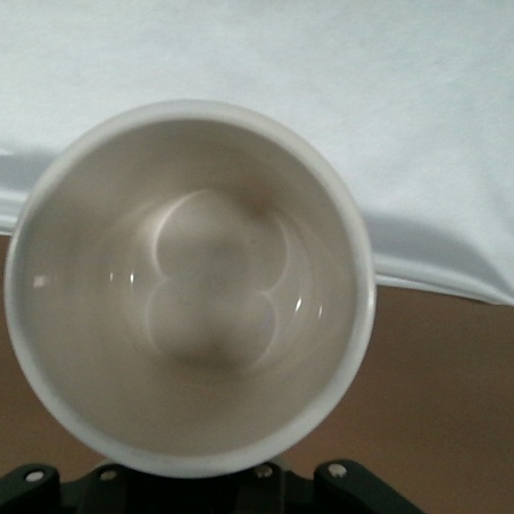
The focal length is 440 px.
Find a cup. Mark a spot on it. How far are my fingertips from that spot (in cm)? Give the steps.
Where the fingertips would meet: at (197, 434), depth ≈ 16.4 cm
Cup: at (190, 287), depth ≈ 18.5 cm
Forward = object depth − fingertip depth = 18.5 − 16.4 = 2.1 cm
Right of the fingertips ≈ -0.4 cm
Down from the fingertips ≈ -5.5 cm
Distance = √(forward² + right² + down²) = √(2.1² + (-0.4)² + (-5.5)²) = 5.9 cm
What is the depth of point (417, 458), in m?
0.320
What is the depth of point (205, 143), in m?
0.136
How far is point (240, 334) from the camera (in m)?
0.187
